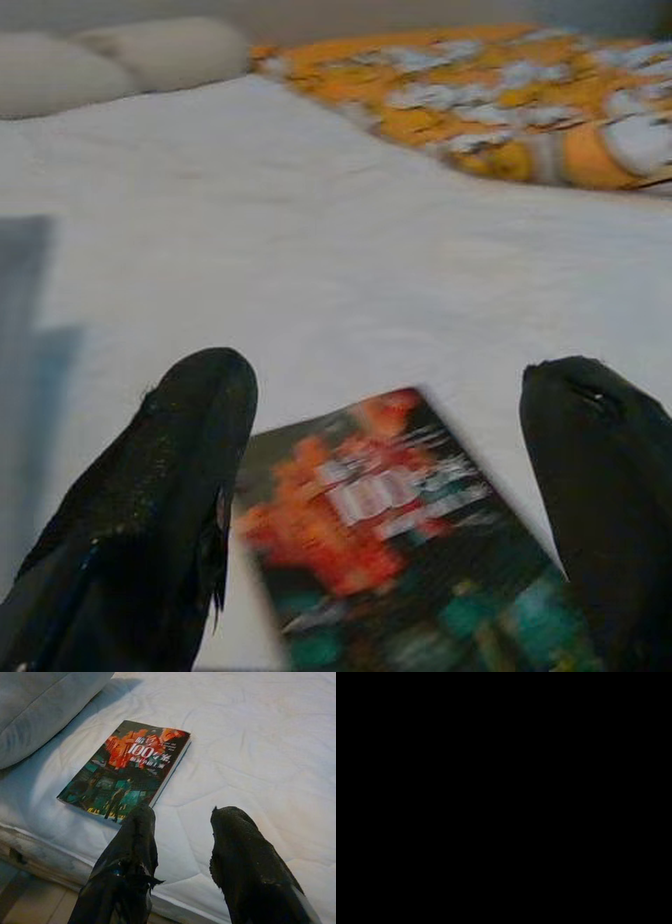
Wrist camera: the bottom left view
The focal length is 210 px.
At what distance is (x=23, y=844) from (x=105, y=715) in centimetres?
30.3

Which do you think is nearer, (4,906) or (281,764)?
(281,764)

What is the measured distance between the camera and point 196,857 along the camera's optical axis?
0.894ft

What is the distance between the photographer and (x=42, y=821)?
0.340 m

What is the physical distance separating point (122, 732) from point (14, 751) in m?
0.181

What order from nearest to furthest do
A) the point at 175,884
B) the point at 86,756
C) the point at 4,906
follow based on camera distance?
1. the point at 175,884
2. the point at 86,756
3. the point at 4,906

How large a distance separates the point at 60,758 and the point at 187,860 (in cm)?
29.8

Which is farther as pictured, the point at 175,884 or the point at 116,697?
the point at 116,697

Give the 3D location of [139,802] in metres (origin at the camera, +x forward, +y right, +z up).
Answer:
(0.309, -0.042, -0.010)

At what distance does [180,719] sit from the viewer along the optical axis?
1.418 feet

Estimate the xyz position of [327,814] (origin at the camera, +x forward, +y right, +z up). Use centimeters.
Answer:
(27.7, 21.3, -2.5)

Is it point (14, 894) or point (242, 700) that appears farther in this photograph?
point (14, 894)

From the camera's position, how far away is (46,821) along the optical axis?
0.337 metres

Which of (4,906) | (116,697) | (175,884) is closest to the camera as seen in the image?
(175,884)

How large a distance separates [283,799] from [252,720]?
190 mm

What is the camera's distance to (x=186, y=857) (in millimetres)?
275

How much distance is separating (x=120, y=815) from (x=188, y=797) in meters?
0.103

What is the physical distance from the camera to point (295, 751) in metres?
0.349

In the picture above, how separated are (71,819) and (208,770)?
0.232m

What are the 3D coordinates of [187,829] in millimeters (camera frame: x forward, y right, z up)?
(290, 27, -47)

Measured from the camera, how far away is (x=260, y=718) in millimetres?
411

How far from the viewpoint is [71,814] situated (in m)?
0.329

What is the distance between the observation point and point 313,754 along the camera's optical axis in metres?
0.339
